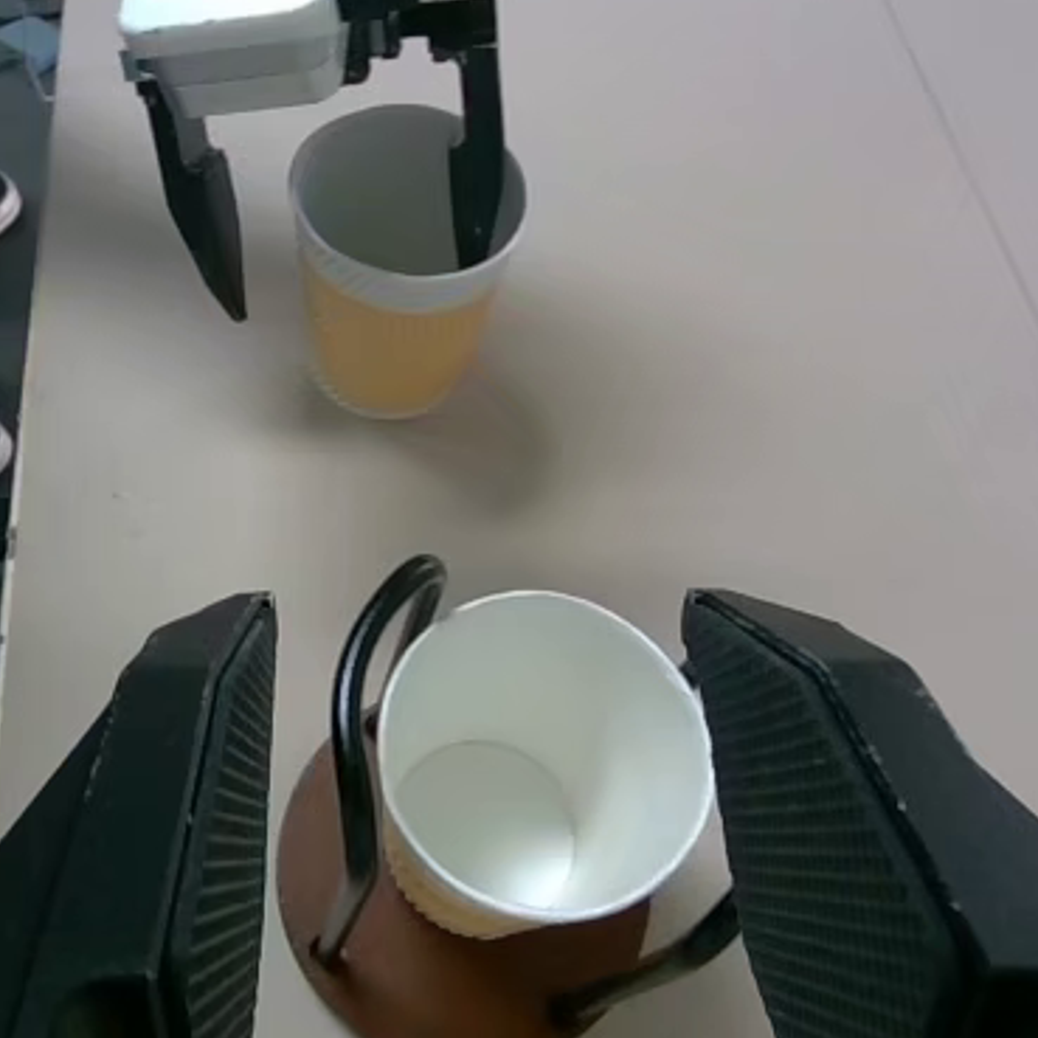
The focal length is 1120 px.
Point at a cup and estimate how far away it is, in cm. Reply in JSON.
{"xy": [398, 316], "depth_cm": 33.9}
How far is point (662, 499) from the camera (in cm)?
38.7
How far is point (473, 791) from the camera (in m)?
0.33
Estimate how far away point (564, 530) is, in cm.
37.8
